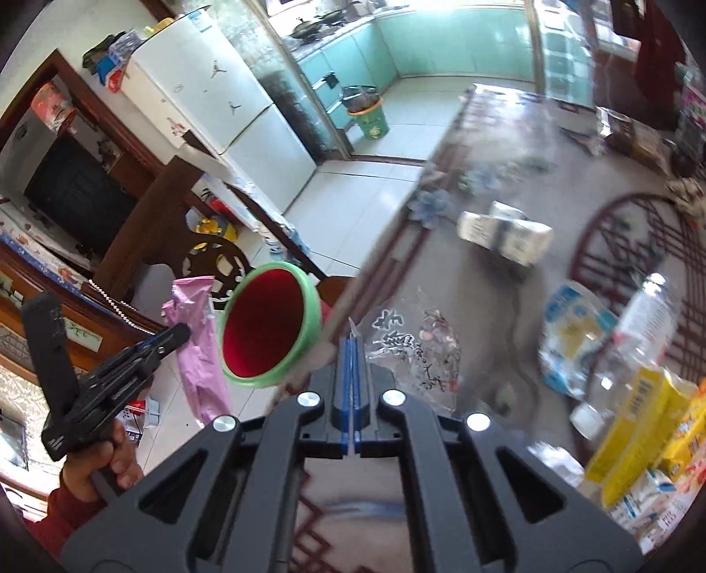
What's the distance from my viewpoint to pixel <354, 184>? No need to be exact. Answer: Estimated at 63 inches.
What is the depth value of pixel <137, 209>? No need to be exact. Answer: I'd estimate 16 inches.
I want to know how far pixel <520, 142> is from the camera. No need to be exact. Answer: About 13 inches from the camera.
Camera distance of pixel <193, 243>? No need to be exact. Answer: Approximately 20 inches.
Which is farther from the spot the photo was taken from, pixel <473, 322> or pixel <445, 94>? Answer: I'd go with pixel <445, 94>.
